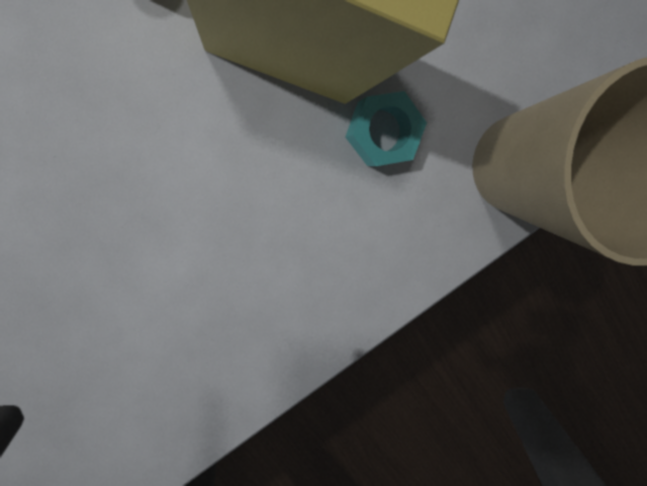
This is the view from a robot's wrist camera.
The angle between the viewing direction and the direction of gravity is 14°.
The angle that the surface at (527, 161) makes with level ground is 83°.
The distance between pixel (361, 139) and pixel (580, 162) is 141 millimetres.
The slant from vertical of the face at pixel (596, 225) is 8°.
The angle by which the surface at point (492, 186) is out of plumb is 7°.
